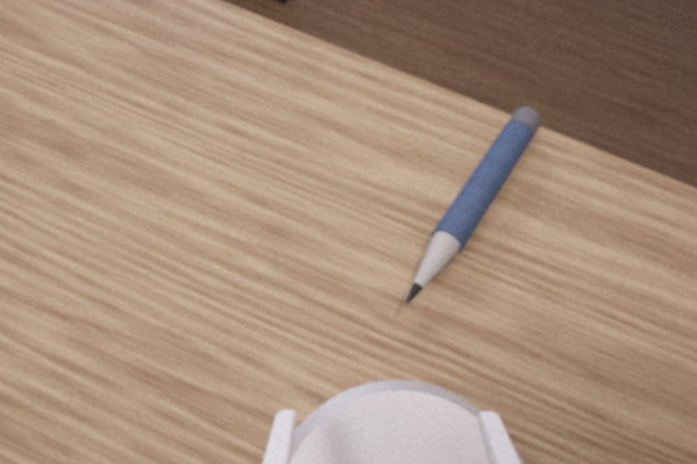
Measured from the fingertips, the marker is 0.12 metres away.
Pixel column 131, row 321 lies ahead of the gripper tips, along the gripper axis, by 0.06 metres.
The remaining forward travel before the fingers are even with pixel column 489, row 368 is 0.06 metres.
